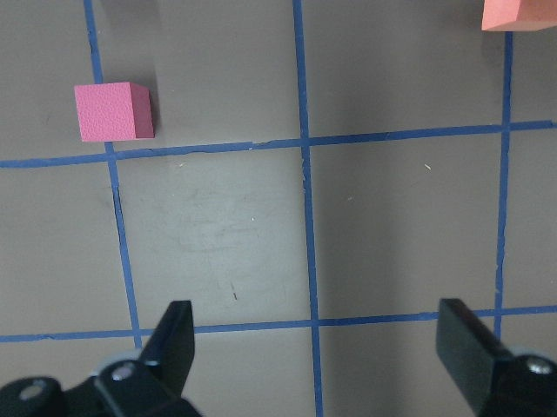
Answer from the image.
### Side offset from my fingertips to the pinkish-red block at 113,110?
left 7.9 in

### If I want the jaws centered on the pinkish-red block at 113,110 vertically in the wrist view, how far up or down do I go?
up 3.2 in

### Determine whether the orange block at 503,15 is positioned to the right of the gripper in the frame. True or false?
true

### My hand camera: how far up or down to the orange block at 503,15 from my aim?
up 6.9 in

